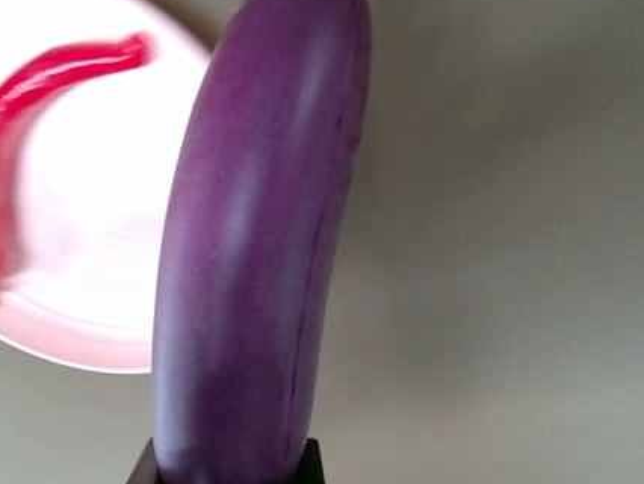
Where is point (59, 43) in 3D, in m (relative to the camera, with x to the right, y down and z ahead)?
(-0.100, -0.076, 0.216)

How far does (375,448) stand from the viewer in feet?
1.121

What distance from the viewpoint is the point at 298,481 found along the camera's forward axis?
0.134m

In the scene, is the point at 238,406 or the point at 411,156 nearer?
the point at 238,406

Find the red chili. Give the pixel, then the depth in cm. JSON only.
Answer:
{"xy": [6, 185], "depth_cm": 25.7}

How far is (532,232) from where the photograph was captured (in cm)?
25.0

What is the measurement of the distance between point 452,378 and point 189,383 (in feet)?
0.677

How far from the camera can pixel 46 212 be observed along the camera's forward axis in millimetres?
264

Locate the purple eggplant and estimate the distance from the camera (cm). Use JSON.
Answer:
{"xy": [256, 259], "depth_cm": 11.5}

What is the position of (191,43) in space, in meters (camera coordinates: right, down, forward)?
(-0.045, -0.068, 0.197)

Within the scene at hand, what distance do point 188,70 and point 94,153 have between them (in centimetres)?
6.2

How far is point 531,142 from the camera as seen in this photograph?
0.229 metres

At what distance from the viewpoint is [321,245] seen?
0.125 m

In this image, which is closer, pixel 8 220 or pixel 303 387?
pixel 303 387

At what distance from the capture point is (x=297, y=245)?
0.118 meters

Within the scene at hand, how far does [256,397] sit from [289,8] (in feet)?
0.262

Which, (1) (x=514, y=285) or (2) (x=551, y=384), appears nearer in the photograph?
(1) (x=514, y=285)

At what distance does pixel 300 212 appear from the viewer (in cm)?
11.7

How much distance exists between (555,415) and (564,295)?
0.078m

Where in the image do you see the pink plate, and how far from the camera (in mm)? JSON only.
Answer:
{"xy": [83, 289], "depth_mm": 287}
